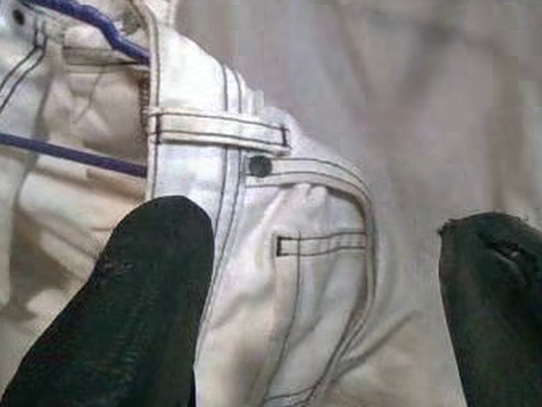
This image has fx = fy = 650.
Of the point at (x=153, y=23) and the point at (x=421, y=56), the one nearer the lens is the point at (x=153, y=23).
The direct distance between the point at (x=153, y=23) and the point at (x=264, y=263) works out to 9 centimetres.
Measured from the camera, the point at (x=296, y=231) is 23 centimetres away.
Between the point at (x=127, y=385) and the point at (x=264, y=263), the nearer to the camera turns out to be the point at (x=127, y=385).
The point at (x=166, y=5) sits 23 centimetres from the camera.
